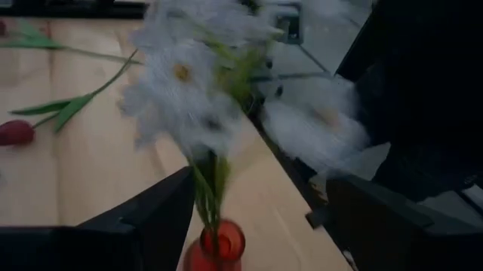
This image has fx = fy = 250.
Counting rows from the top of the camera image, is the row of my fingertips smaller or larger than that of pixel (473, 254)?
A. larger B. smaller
B.
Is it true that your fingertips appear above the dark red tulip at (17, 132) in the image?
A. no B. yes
A.
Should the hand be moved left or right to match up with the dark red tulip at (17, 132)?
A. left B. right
A.
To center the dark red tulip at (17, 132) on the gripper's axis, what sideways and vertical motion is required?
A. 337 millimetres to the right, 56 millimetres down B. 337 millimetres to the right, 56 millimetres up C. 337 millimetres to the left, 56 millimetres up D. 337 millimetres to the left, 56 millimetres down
D.
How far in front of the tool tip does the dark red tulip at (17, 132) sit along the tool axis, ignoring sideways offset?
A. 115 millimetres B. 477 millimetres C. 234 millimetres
C.
